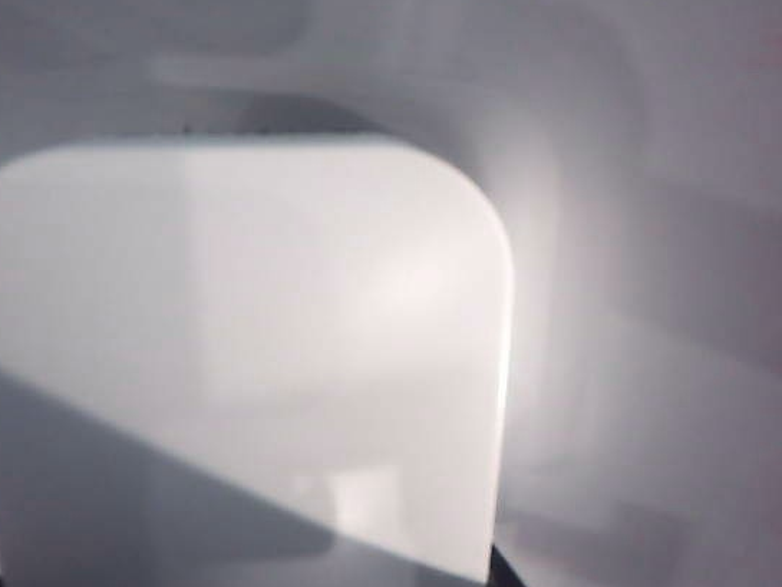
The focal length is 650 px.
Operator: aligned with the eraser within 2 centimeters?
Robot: no
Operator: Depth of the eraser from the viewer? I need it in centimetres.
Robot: roughly 8.1 centimeters
